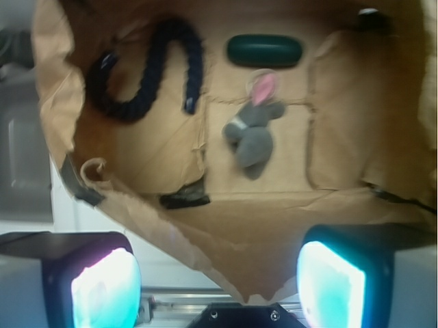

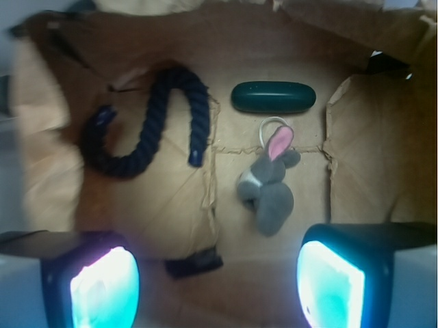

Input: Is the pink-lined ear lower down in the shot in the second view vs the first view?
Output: Yes.
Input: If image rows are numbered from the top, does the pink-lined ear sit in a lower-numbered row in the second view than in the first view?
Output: No.
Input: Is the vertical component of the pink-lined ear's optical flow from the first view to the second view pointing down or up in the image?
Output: Down.
